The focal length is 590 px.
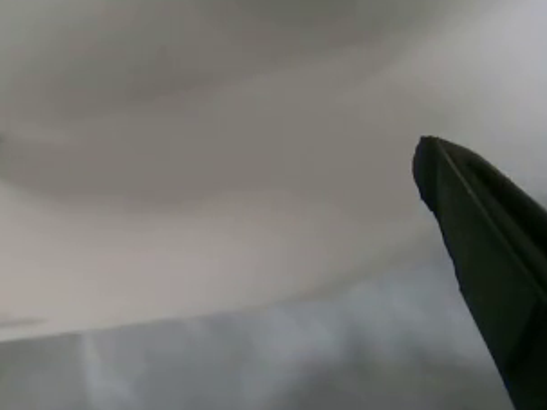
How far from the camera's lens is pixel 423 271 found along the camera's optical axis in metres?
0.734

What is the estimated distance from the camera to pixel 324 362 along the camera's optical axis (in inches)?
30.69

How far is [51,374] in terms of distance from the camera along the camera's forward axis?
87.8cm

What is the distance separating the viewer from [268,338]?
817mm

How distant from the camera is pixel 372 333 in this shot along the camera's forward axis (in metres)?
0.756

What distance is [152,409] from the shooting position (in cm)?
89.9

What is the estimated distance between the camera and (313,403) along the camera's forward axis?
78.4cm

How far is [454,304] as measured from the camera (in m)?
0.715

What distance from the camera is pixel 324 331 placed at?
784 millimetres

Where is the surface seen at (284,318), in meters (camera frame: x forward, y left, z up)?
(0.809, -0.010, -0.149)
